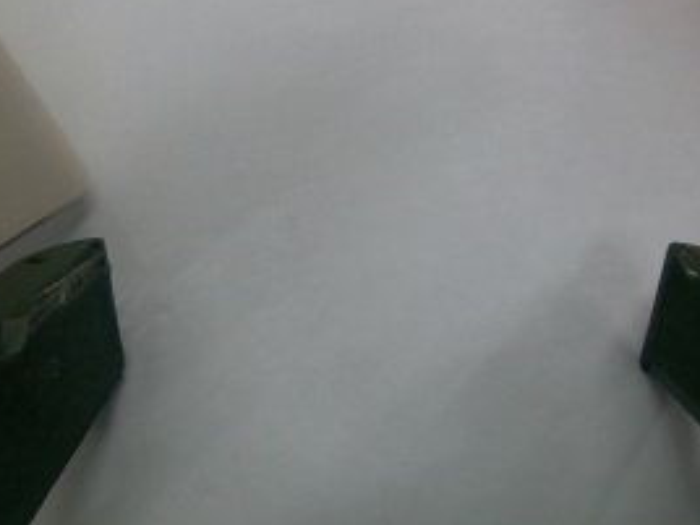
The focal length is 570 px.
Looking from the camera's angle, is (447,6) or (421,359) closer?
(421,359)

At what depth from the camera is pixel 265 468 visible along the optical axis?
0.291 ft

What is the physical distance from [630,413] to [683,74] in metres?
0.09

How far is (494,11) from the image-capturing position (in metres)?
0.13

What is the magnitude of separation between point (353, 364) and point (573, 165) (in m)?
0.06

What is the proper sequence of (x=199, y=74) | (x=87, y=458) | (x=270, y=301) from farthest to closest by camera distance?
(x=199, y=74), (x=270, y=301), (x=87, y=458)

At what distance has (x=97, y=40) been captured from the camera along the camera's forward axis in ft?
0.41

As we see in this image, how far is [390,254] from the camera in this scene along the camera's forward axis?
4.15 inches

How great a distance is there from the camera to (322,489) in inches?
3.46

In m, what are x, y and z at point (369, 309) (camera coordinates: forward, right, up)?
(0.101, 0.003, -0.008)

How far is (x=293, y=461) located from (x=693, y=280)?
6.5 cm

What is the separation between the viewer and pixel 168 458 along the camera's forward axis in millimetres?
89

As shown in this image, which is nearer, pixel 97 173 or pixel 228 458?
pixel 228 458

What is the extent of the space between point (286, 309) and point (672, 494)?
0.228 ft

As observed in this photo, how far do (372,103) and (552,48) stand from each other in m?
0.04

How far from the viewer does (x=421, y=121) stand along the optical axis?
119mm

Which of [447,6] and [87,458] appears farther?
[447,6]

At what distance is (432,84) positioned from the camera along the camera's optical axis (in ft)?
0.40

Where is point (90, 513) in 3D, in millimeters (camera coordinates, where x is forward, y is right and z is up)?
(81, -38, -37)

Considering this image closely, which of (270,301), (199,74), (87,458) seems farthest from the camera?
(199,74)

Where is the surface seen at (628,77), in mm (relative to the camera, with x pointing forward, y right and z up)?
(128, 62, 42)

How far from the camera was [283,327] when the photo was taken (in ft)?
0.33

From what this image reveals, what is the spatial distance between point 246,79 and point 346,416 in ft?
0.24
